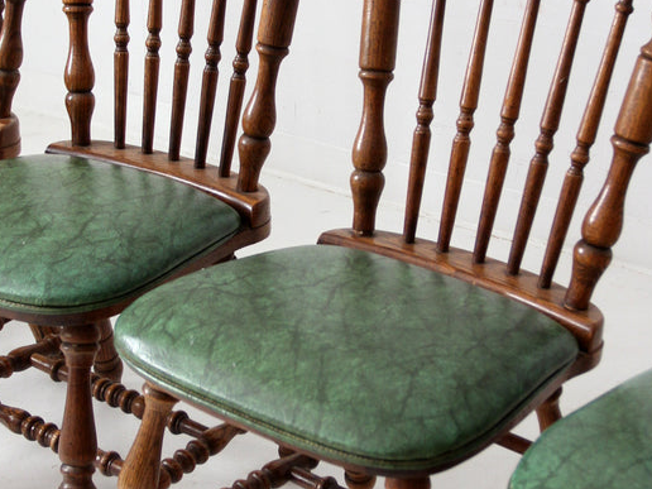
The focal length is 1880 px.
Operator: how far away is the wooden chair frame @ 228,186 from the camera in this shot
Give it in m. Tell me briefly.
Robot: That's 2.22 meters.
Operator: Distance of the wooden chair @ 402,292 relative to the green upholstered seat cushion @ 350,355? Give it in m. Tell me briefly.
Robot: Looks like 0.17 meters.
Operator: Roughly how long would you say the green upholstered seat cushion @ 350,355 is? Give it in m. Tell me briefly.
Robot: 0.44 meters or so.
